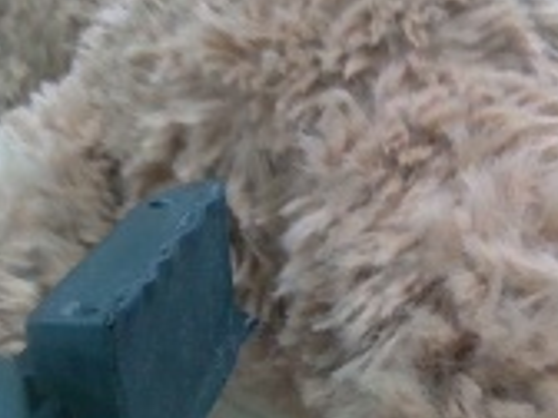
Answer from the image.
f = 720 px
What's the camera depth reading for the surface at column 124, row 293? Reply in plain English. Approximately 0.073 m.
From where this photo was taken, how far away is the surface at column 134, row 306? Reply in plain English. That's 0.073 m.
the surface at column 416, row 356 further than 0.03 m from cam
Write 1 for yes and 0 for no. 1
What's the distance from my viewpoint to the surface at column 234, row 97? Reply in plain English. 0.096 m from the camera.
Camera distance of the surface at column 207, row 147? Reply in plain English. Somewhere near 0.098 m.
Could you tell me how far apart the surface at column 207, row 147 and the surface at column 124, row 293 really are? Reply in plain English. Somewhere around 0.030 m.
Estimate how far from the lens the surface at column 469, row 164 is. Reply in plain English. Approximately 0.078 m.
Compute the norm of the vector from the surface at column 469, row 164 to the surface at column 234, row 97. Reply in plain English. Around 0.033 m.
